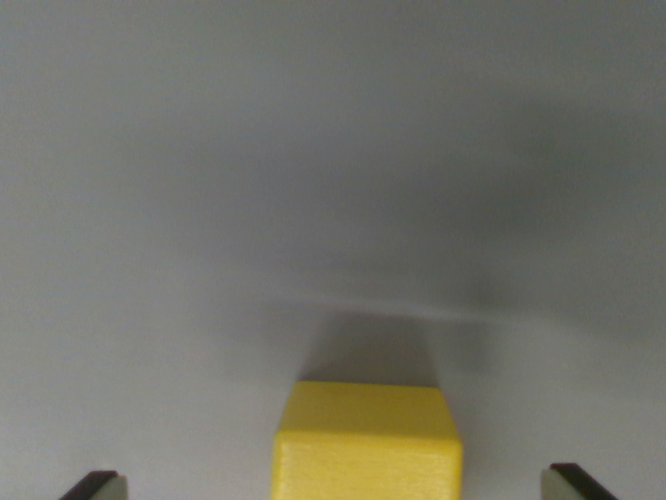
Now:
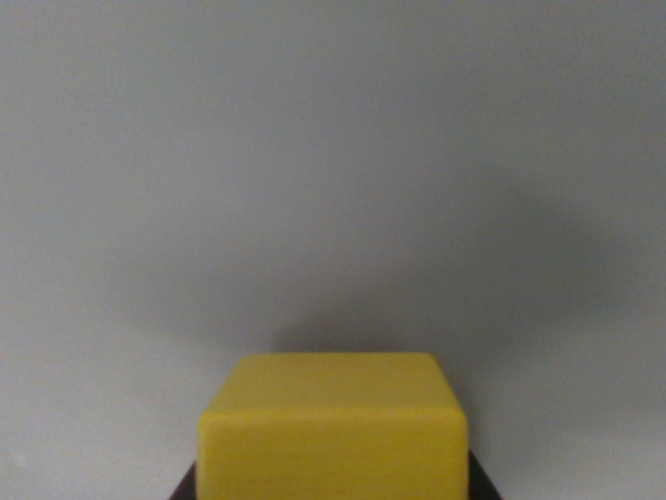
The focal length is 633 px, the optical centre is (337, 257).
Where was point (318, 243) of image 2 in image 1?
[350, 296]
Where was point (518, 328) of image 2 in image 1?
[505, 361]
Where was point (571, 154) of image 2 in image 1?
[544, 228]
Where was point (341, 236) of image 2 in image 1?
[367, 291]
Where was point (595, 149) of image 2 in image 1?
[562, 224]
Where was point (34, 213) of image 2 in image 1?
[129, 275]
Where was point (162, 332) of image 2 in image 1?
[228, 366]
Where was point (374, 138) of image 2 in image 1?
[392, 215]
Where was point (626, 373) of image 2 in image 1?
[589, 395]
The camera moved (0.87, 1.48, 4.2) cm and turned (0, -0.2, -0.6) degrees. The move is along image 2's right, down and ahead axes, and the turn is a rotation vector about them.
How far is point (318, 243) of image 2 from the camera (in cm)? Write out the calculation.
In image 1: (350, 296)
Lens distortion: small
Corrected for the turn = (350, 296) rotated by (0, 0.2, 0.6) degrees = (352, 296)
Shift in y = 296 − 243 = 53 px
Pixels from centre = 296 − 257 = 39 px
Depth = (focal length × move down − pixels from centre × move ahead) / shift = (633 × 1.48 − 39 × 4.2) / 53 = (936.84 − 163.8) / 53 = 773.04 / 53 = 14.6 cm
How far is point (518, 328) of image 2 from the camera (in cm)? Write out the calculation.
In image 1: (505, 361)
Lens distortion: small
Corrected for the turn = (505, 361) rotated by (0, 0.2, 0.6) degrees = (506, 363)
Shift in y = 363 − 328 = 35 px
Pixels from centre = 363 − 257 = 106 px
Depth = (focal length × move down − pixels from centre × move ahead) / shift = (633 × 1.48 − 106 × 4.2) / 35 = (936.84 − 445.2) / 35 = 491.64 / 35 = 14.0 cm
